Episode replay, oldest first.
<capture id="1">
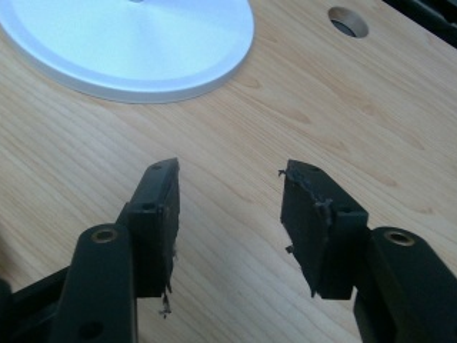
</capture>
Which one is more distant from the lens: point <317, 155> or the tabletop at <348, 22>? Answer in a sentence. The tabletop at <348, 22> is deeper.
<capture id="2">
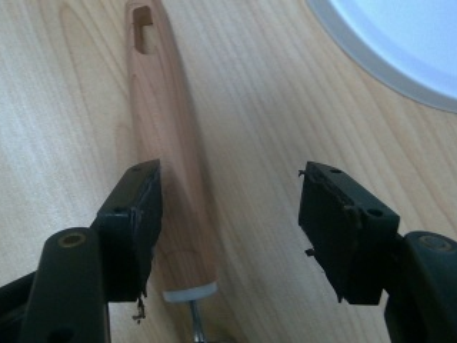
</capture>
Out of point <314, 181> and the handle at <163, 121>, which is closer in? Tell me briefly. Closer: point <314, 181>
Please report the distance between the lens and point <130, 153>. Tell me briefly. 131 millimeters.
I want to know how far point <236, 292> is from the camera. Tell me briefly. Estimated at 136 millimeters.
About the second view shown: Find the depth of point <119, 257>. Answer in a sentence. That's 69 millimeters.
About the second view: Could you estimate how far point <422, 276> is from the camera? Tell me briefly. Maybe 61 millimeters.
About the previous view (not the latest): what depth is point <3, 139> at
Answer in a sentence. That's 173 millimeters.
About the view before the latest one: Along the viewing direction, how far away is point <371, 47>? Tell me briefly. Maybe 338 millimeters.
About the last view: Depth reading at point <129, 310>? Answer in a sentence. I'd estimate 125 millimeters.
